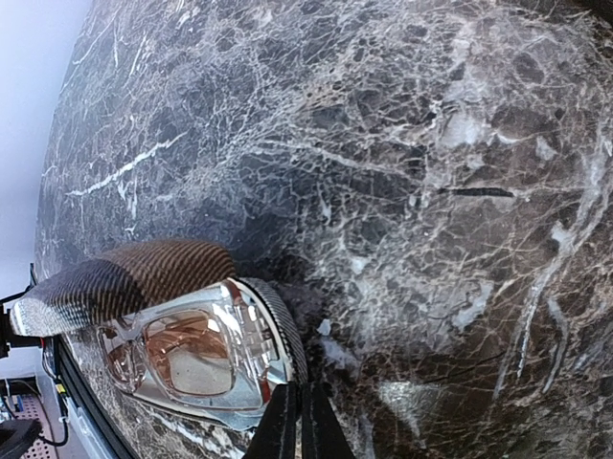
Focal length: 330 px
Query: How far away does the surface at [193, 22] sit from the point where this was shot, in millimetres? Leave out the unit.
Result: 177
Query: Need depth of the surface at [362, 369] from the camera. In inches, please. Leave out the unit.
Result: 3.8
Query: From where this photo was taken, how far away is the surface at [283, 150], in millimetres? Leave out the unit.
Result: 123
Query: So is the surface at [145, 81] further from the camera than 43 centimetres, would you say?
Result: no
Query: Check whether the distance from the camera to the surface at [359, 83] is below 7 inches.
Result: yes
